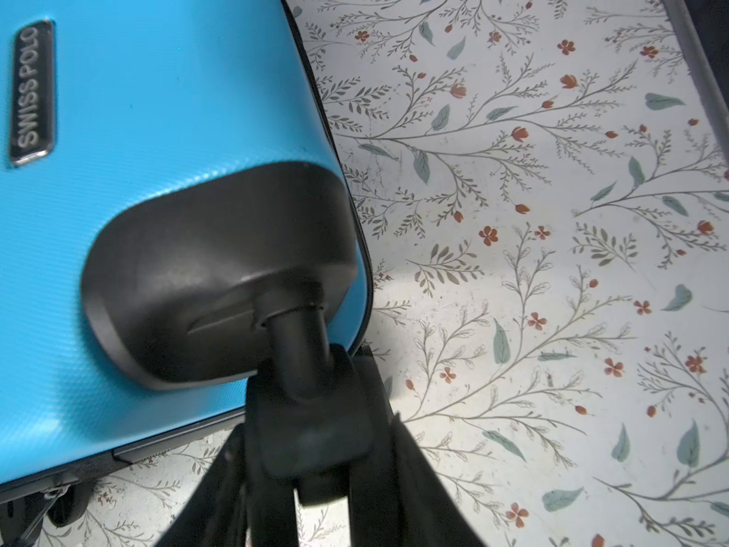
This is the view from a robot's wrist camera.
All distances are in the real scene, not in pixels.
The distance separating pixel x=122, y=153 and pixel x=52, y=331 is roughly 0.05 m.
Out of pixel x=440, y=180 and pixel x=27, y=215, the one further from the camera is pixel x=440, y=180.
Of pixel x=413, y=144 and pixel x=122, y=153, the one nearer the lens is pixel x=122, y=153.
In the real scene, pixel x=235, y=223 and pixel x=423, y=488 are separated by 0.07 m, point to point.
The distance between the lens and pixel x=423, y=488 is 0.07 m.
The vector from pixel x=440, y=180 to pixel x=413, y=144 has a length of 0.05 m.
